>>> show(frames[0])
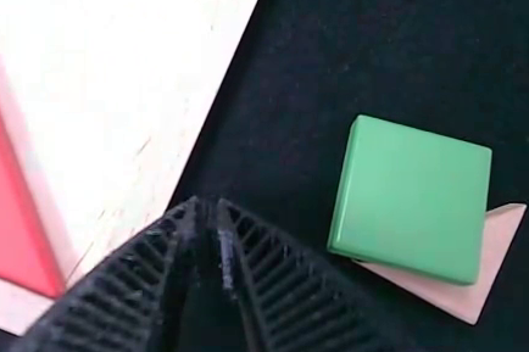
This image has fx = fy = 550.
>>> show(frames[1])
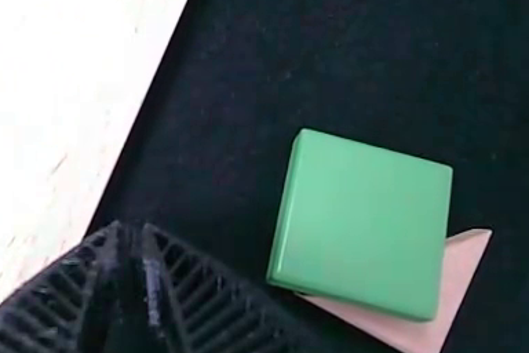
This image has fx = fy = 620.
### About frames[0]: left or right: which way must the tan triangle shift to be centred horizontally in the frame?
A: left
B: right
A

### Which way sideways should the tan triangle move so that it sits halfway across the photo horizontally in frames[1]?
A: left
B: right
A

